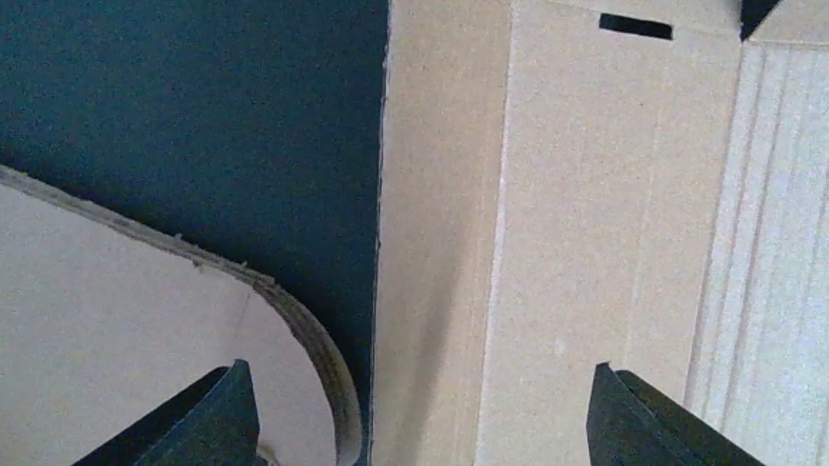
Q: Lateral offset, tool tip to the cardboard at 555,143?
A: Right 35mm.
Q: Along the approach axis, how far is the cardboard at 555,143 ahead of the jaws?
A: ~70mm.
Q: Along the gripper frame's vertical axis, how far is the cardboard at 555,143 from where the gripper points?
A: Up 21mm.
